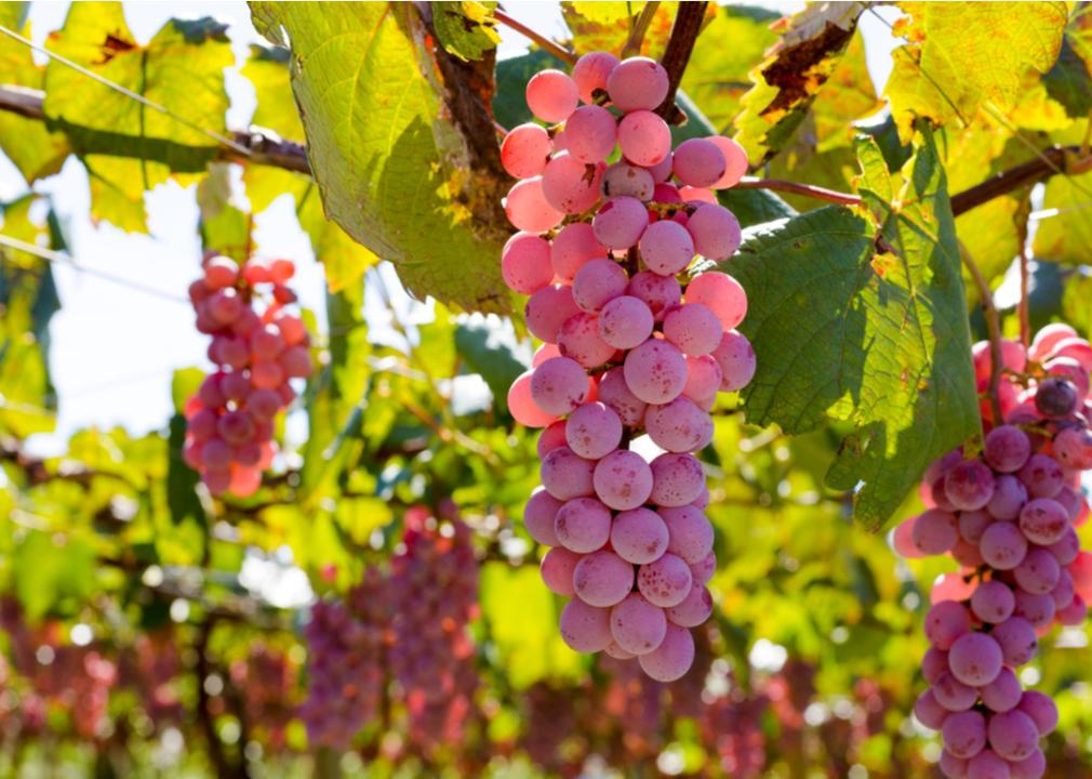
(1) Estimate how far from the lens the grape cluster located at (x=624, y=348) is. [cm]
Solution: Around 48.3 centimeters.
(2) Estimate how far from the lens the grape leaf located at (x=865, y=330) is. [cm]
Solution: Around 54.6 centimeters.
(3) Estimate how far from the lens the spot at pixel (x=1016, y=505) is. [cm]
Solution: Around 61.4 centimeters.
